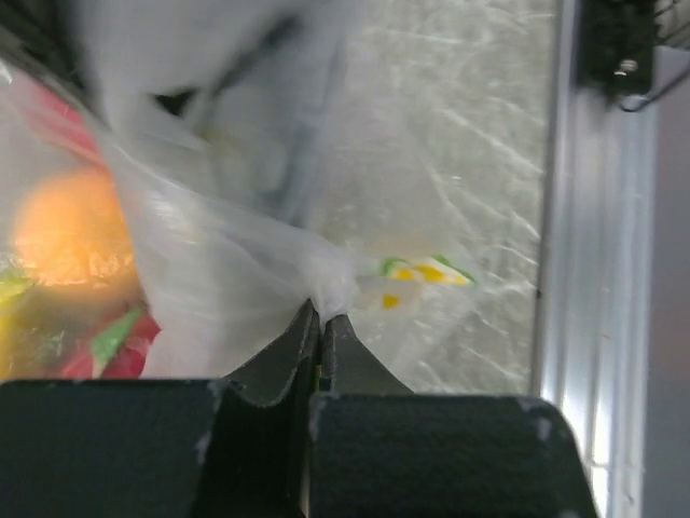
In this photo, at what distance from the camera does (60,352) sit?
228 mm

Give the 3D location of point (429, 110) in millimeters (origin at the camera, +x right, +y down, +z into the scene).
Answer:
(67, -118, 328)

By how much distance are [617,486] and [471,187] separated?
0.26 m

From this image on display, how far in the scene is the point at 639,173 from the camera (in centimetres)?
35.1

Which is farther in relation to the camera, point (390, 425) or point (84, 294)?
point (84, 294)

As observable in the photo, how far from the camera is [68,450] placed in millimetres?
31

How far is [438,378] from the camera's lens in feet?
1.01

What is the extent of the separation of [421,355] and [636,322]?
7.23 inches

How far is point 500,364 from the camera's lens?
31.7cm

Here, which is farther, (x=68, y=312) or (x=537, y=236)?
(x=537, y=236)

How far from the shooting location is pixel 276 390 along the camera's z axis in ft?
0.24

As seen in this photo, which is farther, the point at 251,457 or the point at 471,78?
the point at 471,78

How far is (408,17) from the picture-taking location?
0.33 meters

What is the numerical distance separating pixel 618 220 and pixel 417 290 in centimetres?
18.2

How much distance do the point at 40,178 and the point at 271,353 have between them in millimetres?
271

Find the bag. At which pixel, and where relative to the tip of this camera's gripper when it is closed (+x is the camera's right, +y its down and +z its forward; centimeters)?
[314,275], offset (-0.4, -1.3, -0.7)

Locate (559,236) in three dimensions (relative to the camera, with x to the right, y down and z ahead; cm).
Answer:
(17.1, -2.0, 33.3)

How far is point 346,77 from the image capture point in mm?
319
